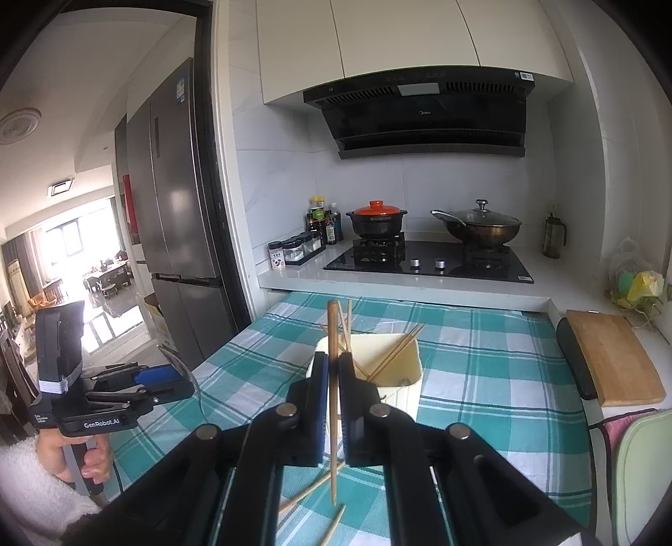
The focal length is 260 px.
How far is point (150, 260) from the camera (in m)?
1.356
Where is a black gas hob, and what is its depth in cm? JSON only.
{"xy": [402, 256], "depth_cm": 99.6}
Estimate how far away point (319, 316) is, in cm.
76.7
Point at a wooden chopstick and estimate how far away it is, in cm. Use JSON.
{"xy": [290, 503], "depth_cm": 26.7}
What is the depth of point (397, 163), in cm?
113.0
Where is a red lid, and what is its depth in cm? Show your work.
Position in the image: (376, 207)
Endpoints: (358, 208), (396, 206)
Span in pixels = √((396 − 358)² + (208 − 206)²) = 38 px
True span ≈ 15.5 cm
Distance from the camera = focal length × true span / span in pixels = 260 × 15.5 / 38 = 106.1 cm
